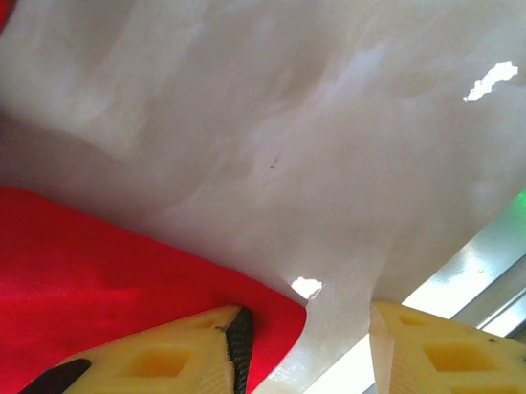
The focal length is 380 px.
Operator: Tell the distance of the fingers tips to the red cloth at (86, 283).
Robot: 5.3 cm away.
